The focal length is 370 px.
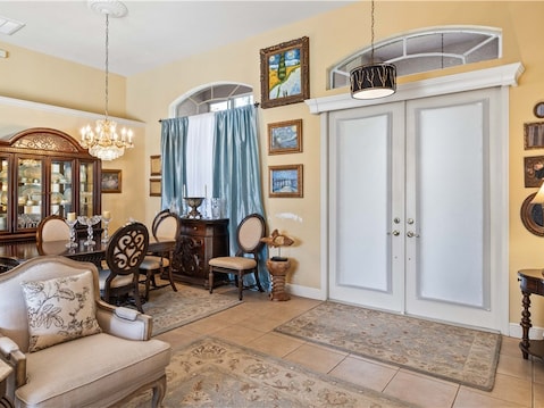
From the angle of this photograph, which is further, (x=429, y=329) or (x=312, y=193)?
(x=312, y=193)

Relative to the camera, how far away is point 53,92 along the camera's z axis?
5751 mm

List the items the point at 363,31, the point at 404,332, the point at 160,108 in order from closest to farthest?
1. the point at 404,332
2. the point at 363,31
3. the point at 160,108

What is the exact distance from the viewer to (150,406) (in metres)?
2.30

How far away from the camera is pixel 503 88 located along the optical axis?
3.68 metres

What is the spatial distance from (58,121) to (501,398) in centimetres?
633

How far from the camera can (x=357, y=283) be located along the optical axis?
4599mm

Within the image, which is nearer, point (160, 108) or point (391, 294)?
point (391, 294)

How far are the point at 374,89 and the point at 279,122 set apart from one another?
1.74m

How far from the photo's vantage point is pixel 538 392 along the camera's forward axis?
105 inches

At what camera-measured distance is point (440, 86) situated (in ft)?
12.9

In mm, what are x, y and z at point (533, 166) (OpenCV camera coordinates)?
(2358, -340, 3565)

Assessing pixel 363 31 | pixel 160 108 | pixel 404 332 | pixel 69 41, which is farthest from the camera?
pixel 160 108

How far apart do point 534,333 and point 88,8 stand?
19.1 feet

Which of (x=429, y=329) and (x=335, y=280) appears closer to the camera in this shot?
(x=429, y=329)

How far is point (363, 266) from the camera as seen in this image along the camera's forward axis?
14.9 feet

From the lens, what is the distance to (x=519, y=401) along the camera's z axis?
2.55m

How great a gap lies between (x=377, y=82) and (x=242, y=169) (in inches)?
95.2

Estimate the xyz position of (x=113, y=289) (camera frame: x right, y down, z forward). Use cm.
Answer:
(-162, 87, 369)

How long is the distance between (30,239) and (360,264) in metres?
4.41

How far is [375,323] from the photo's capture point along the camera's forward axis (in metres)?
3.97

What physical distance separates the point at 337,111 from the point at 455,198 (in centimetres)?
166

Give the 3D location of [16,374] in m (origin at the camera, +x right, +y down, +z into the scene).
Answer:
(-1.20, 0.80, 1.66)
